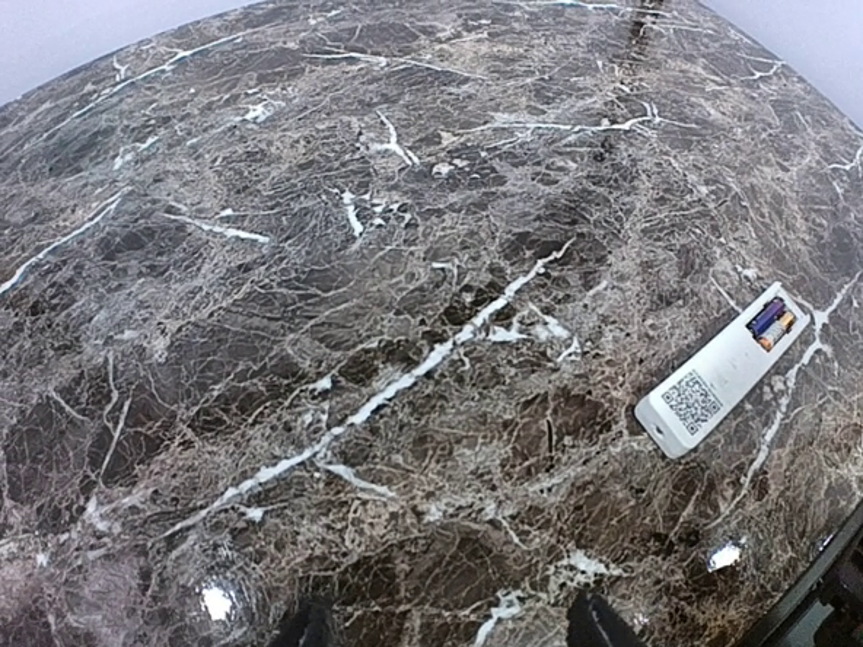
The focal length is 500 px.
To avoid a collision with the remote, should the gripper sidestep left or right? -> left
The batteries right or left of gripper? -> right
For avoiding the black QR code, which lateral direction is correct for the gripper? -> left
